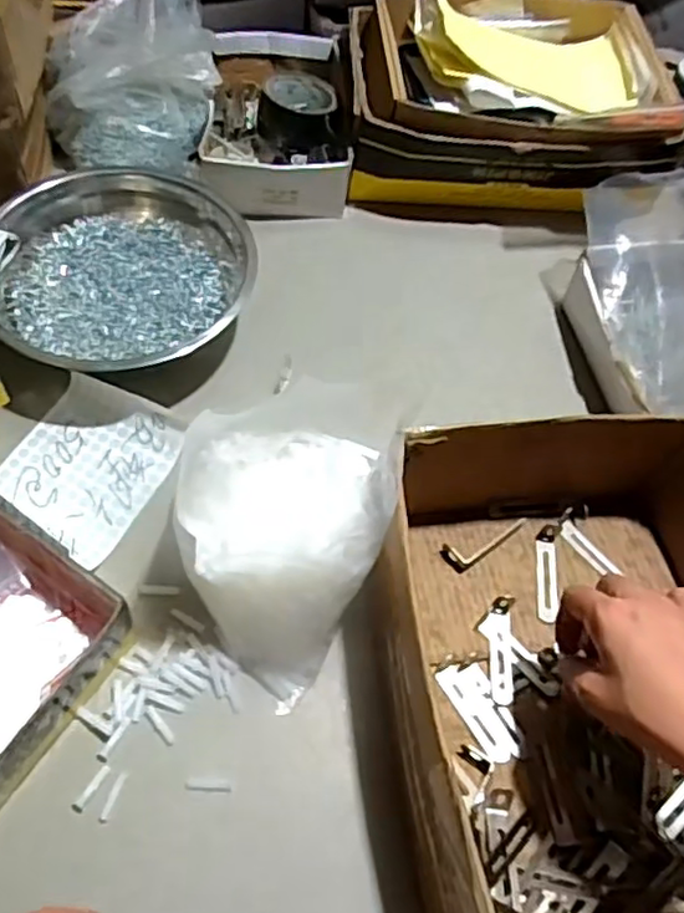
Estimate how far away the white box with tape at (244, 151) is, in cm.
86.5
